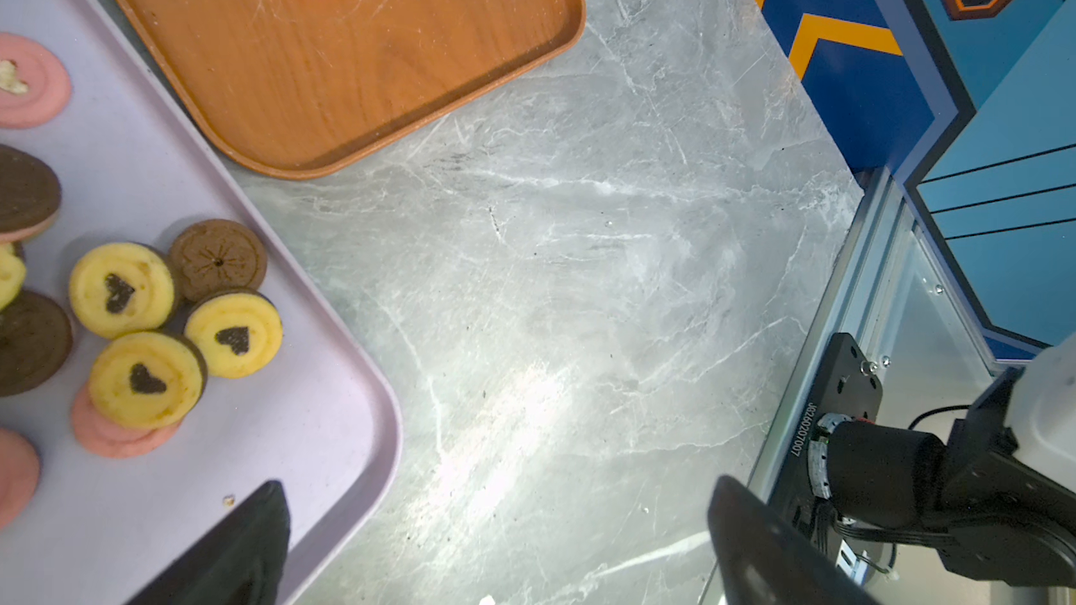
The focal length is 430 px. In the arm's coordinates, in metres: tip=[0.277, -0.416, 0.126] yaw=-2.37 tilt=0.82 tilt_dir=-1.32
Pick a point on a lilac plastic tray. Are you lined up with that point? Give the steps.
Lilac plastic tray: at (304, 423)
Where the gripper would land if lowered vertically: (394, 435)
Gap right in the picture ≈ -0.033 m
Gap up in the picture ≈ 0.006 m
Picture right, in the arm's axes = (cos(yaw), sin(yaw)) = (cos(-2.37), sin(-2.37)) = (-0.717, -0.697)
Picture up, in the arm's axes = (-sin(yaw), cos(yaw)) = (0.697, -0.717)
Move = gap right × picture right + gap up × picture up = -0.033 × (-0.717, -0.697) + 0.006 × (0.697, -0.717) = (0.028, 0.019) m
Target = tip + move = (0.277, -0.416) + (0.028, 0.019) = (0.305, -0.397) m
Length of the move = √(0.028² + 0.019²) = 0.034 m
Lined up (within 0.02 m)? 0.034 ≥ 0.02, so no
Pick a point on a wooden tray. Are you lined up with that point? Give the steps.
Wooden tray: at (304, 79)
Where the gripper would land if lowered vertically: (394, 435)
Gap right in the picture ≈ -0.046 m
Gap up in the picture ≈ 0.142 m
Picture right, in the arm's axes = (cos(yaw), sin(yaw)) = (cos(-2.37), sin(-2.37)) = (-0.717, -0.697)
Picture up, in the arm's axes = (-sin(yaw), cos(yaw)) = (0.697, -0.717)
Move = gap right × picture right + gap up × picture up = -0.046 × (-0.717, -0.697) + 0.142 × (0.697, -0.717) = (0.132, -0.070) m
Target = tip + move = (0.277, -0.416) + (0.132, -0.070) = (0.409, -0.486) m
Length of the move = √(0.132² + (-0.070)²) = 0.149 m
Lined up (within 0.02 m)? 0.149 ≥ 0.02, so no
